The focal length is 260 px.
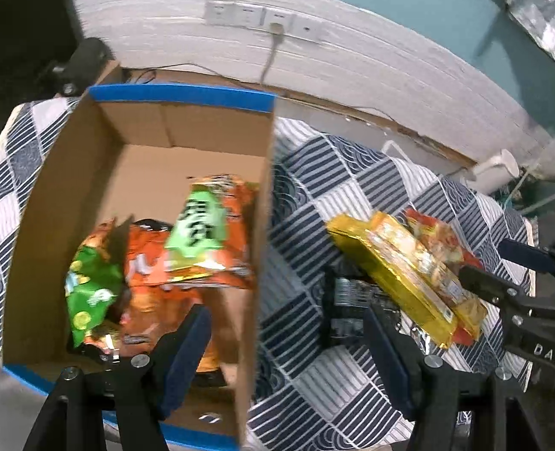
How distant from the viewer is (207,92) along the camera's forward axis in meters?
0.231

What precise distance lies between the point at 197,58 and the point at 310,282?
84.0 centimetres

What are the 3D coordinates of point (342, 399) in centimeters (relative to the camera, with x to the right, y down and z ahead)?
(7.4, 20.1, 25.0)

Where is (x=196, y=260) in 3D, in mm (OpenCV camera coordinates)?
(-55, 24, 173)

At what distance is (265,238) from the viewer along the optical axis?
0.185 metres

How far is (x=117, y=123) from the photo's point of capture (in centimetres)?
27.4

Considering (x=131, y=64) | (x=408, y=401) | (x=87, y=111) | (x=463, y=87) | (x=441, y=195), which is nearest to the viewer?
(x=408, y=401)

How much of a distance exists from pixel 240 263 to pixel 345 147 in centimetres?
24.0

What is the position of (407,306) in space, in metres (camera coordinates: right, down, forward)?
(0.154, 0.095, 0.276)

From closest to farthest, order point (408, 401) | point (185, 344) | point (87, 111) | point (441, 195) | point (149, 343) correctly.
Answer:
point (408, 401), point (185, 344), point (149, 343), point (87, 111), point (441, 195)

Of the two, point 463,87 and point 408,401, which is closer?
point 408,401

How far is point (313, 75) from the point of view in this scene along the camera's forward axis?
761 mm

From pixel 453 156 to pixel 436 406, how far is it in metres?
1.186

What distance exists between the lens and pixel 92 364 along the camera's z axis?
200 mm

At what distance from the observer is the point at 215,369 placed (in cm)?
19.0

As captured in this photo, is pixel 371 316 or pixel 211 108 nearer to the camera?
pixel 371 316

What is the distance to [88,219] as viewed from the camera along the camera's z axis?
0.883ft

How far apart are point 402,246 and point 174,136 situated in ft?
1.033

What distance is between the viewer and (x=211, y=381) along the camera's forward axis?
195 mm

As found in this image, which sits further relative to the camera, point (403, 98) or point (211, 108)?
point (403, 98)

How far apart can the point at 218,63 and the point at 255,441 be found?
0.967m

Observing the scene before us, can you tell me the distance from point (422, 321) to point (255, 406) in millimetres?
218

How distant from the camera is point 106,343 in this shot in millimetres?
196
